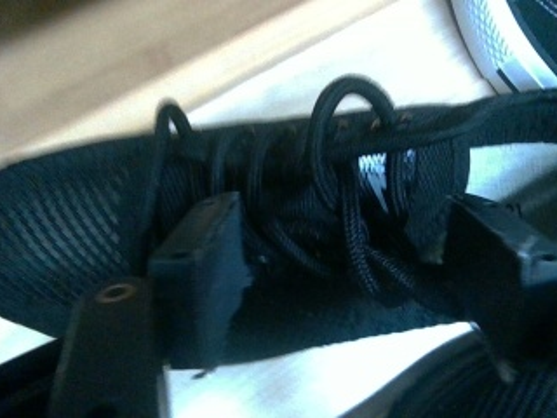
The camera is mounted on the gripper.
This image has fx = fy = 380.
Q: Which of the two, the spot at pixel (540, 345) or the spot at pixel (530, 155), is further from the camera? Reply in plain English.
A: The spot at pixel (530, 155), it's more distant.
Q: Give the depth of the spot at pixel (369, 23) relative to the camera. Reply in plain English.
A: I'd say 0.212 m.
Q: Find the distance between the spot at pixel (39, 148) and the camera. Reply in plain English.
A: It's about 0.193 m away.
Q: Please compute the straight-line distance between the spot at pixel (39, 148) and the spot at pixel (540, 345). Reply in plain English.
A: 0.215 m
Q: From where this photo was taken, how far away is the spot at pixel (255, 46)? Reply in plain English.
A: Depth: 0.205 m.
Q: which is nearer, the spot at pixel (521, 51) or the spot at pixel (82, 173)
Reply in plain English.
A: The closer one is the spot at pixel (82, 173).
